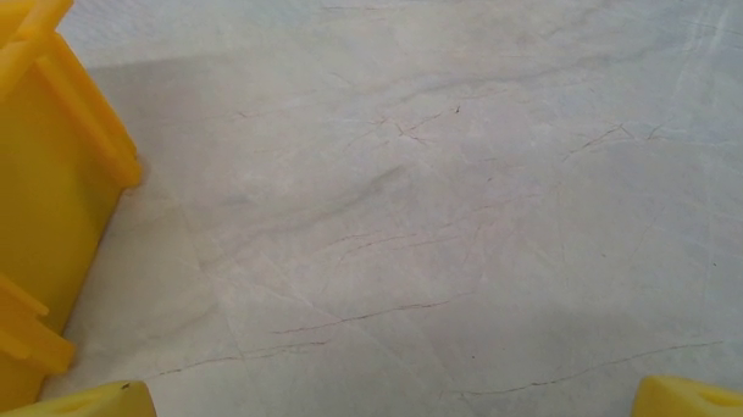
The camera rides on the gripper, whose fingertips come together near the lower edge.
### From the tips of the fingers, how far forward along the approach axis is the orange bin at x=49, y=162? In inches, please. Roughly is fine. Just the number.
4

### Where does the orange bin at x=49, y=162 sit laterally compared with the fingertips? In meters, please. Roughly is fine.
left 0.13

